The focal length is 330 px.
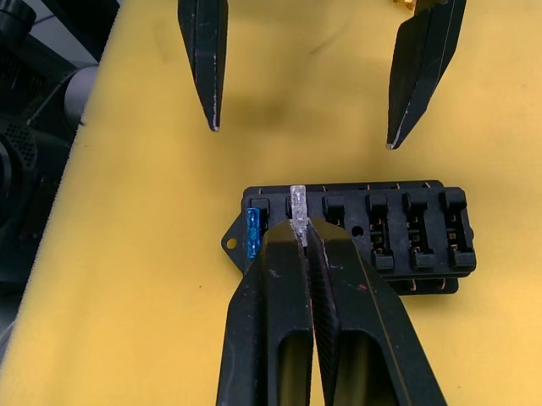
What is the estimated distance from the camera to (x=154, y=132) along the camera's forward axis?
0.563 ft

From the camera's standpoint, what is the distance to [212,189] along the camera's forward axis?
0.163 metres

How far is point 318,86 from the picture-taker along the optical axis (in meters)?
0.175

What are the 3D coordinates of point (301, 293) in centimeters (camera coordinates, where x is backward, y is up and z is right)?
(-6.4, -1.8, 0.6)

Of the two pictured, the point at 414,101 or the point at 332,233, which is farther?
the point at 414,101

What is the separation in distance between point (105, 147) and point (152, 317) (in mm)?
90

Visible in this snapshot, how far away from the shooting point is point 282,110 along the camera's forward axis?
172mm

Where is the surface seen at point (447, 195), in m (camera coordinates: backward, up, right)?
(-0.127, 0.002, 0.070)

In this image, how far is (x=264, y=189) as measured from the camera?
14.6 cm

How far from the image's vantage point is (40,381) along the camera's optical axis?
5.71 inches

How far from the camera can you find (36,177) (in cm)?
27.1

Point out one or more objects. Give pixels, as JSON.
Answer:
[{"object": "small clear-white fuse", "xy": [296, 204]}]

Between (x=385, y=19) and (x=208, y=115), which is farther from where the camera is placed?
(x=385, y=19)

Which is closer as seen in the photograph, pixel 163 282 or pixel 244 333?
pixel 244 333

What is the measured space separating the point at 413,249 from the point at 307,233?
5.5 cm

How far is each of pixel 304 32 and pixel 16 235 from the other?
0.258 m

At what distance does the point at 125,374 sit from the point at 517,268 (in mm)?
184

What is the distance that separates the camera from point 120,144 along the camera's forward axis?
0.171 m
